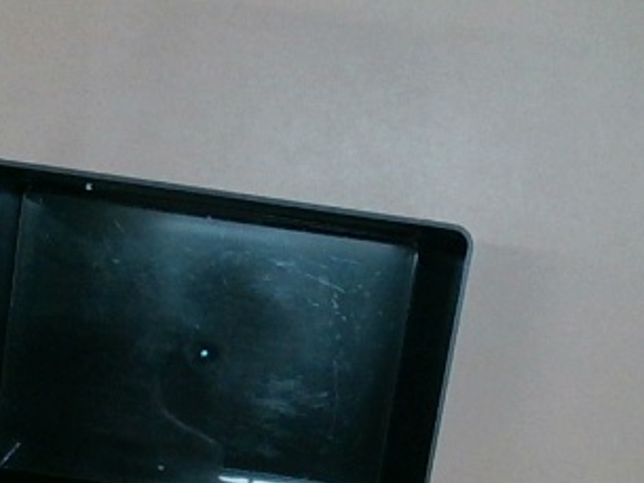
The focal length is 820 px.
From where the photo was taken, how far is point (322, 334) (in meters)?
0.598

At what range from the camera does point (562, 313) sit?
63.7 centimetres

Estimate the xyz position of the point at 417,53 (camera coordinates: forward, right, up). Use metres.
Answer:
(0.623, 0.066, 0.134)

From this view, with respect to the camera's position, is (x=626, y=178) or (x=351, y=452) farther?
(x=626, y=178)

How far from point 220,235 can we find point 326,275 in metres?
0.081

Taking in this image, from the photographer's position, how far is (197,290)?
0.587m

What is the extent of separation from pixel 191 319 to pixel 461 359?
0.677 ft

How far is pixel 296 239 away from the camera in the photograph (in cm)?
59.3

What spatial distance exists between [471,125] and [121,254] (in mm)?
272

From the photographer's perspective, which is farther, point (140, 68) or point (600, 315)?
point (600, 315)

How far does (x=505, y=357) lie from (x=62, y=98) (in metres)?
0.383

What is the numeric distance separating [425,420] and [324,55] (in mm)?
271

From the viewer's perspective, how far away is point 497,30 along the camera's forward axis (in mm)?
629

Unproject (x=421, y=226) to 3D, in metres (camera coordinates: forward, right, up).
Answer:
(0.542, 0.062, 0.008)

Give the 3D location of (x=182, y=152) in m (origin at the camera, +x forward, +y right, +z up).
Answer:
(0.605, -0.103, 0.065)

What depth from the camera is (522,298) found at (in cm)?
63.4

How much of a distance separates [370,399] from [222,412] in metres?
0.109

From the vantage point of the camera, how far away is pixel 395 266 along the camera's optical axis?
602 millimetres

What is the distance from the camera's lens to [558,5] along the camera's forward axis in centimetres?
63.4

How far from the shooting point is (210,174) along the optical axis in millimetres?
608
